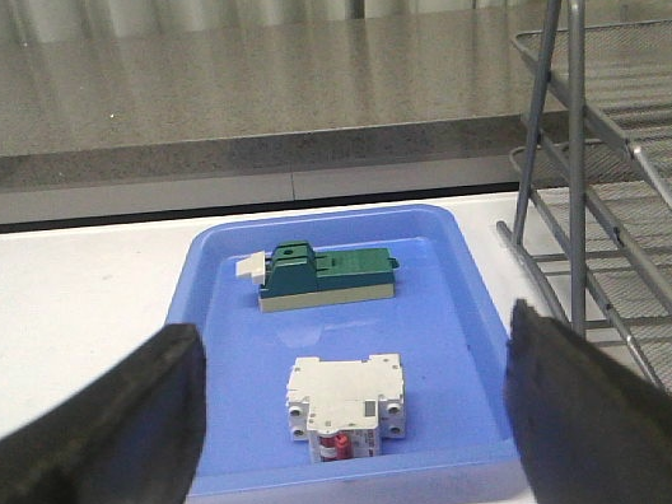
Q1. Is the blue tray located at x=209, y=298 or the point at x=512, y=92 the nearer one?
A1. The blue tray located at x=209, y=298

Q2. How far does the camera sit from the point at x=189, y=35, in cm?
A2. About 118.1cm

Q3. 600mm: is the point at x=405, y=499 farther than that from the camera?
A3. No

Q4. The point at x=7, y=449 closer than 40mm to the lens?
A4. No

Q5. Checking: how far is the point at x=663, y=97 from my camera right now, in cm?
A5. About 49.7cm

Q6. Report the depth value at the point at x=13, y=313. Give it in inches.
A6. About 23.7in

